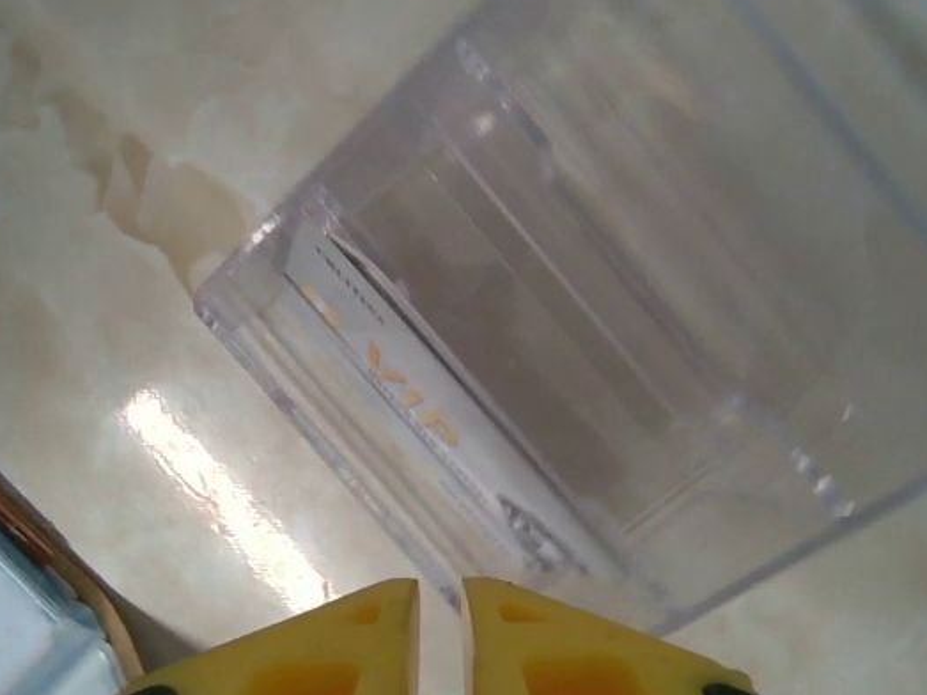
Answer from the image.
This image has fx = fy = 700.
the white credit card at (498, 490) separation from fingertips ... 0.083 m
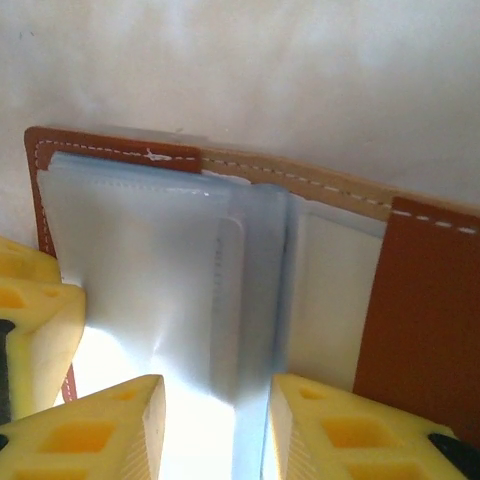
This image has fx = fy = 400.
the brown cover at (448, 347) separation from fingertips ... 0.050 m
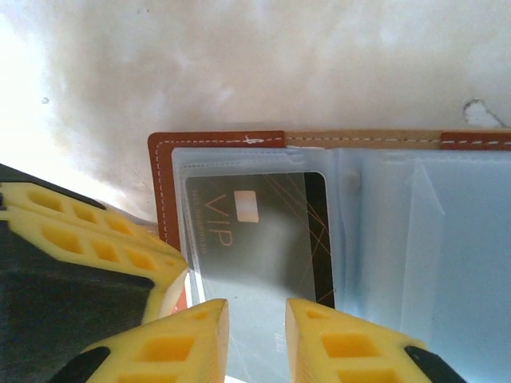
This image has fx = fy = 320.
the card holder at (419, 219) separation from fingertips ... 0.052 m
